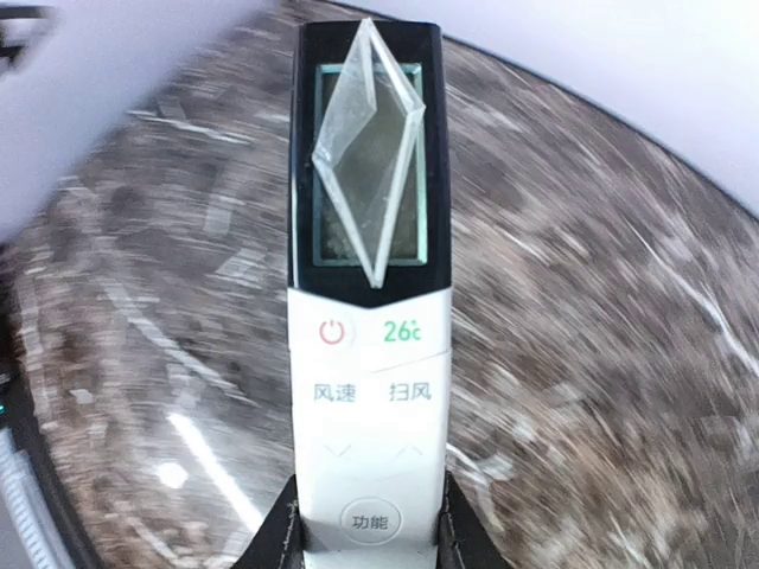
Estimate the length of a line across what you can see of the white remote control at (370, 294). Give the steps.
Real size ≈ 2.4 cm
Endpoints: (288, 294), (450, 294)
Size in the image = 450 - 288 = 162 px
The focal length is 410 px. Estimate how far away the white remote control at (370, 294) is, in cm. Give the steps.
Distance = focal length × real size / size in the image = 410 × 2.4 / 162 = 6.1 cm
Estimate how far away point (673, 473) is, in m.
0.226
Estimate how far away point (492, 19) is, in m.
0.412
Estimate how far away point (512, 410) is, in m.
0.275
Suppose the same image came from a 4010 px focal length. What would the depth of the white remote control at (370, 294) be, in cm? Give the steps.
Distance = focal length × real size / size in the image = 4010 × 2.4 / 162 = 59.4 cm
